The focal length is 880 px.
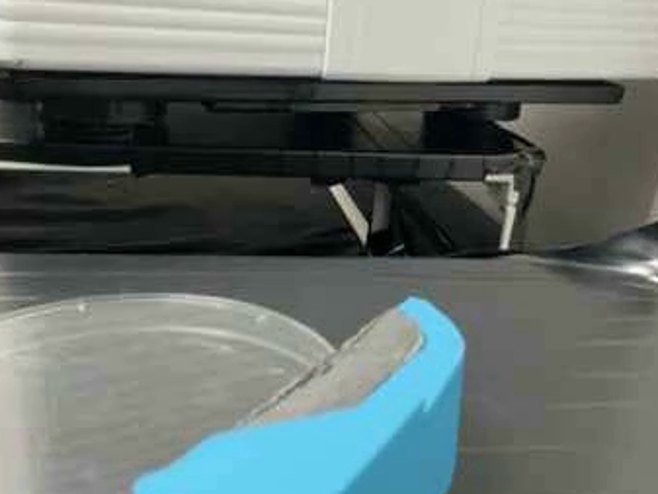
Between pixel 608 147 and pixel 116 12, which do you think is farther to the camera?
pixel 608 147

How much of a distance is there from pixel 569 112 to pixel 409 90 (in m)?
0.215

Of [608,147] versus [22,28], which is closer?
[22,28]

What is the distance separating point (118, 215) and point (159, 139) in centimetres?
43.5

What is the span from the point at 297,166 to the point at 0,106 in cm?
15.4

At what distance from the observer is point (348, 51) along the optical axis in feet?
1.172

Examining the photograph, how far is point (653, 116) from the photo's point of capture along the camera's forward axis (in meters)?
0.489

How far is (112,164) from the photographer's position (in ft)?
1.319

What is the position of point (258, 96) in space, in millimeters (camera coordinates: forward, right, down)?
(372, -29, -63)

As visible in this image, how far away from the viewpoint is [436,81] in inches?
15.35

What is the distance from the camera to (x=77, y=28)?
31.9 centimetres

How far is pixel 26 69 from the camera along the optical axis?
348 millimetres

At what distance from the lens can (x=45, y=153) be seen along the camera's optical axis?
1.299ft

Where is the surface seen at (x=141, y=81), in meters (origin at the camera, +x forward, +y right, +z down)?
(0.347, -0.072, -0.064)

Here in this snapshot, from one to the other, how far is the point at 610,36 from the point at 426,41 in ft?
0.320

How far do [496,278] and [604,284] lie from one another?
3.6 cm

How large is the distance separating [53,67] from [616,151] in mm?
337

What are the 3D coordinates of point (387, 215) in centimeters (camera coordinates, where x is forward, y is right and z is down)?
(73.0, 4.9, -2.6)

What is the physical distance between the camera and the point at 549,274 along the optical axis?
28.2 cm

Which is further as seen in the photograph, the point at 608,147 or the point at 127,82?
the point at 608,147

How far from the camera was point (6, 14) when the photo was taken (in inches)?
12.31
